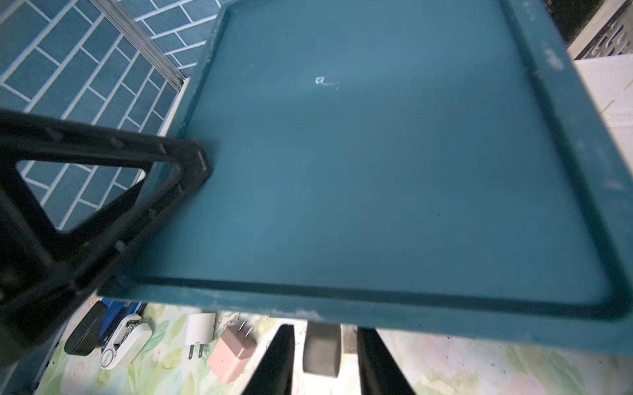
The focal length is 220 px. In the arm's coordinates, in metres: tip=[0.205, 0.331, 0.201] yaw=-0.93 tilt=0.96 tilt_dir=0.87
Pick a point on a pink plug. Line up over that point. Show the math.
Pink plug: pixel (230, 354)
Going straight down, the gripper lands at: (319, 330)
Error right in the image ≈ -0.164 m
Error up in the image ≈ -0.030 m
Image right, in the arm's axes = (cos(yaw), sin(yaw)) = (cos(-0.93), sin(-0.93)) = (0.598, -0.802)
Image up, in the arm's axes = (-sin(yaw), cos(yaw)) = (0.802, 0.598)
Move = error right × image right + error up × image up = -0.164 × (0.598, -0.802) + (-0.030) × (0.802, 0.598) = (-0.122, 0.114) m
Goal = tip + move = (0.205, 0.331) + (-0.122, 0.114) = (0.083, 0.445) m
Distance to move = √((-0.122)² + 0.114²) = 0.167 m
Lined up already (within 0.02 m)? 0.167 ≥ 0.02, so no
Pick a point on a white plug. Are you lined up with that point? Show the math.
White plug: pixel (199, 330)
Going straight down, the gripper lands at: (319, 330)
Error right in the image ≈ -0.216 m
Error up in the image ≈ -0.006 m
Image right, in the arm's axes = (cos(yaw), sin(yaw)) = (cos(-0.93), sin(-0.93)) = (0.598, -0.802)
Image up, in the arm's axes = (-sin(yaw), cos(yaw)) = (0.802, 0.598)
Move = error right × image right + error up × image up = -0.216 × (0.598, -0.802) + (-0.006) × (0.802, 0.598) = (-0.134, 0.170) m
Goal = tip + move = (0.205, 0.331) + (-0.134, 0.170) = (0.071, 0.501) m
Distance to move = √((-0.134)² + 0.170²) = 0.216 m
Lined up (within 0.02 m)? 0.216 ≥ 0.02, so no
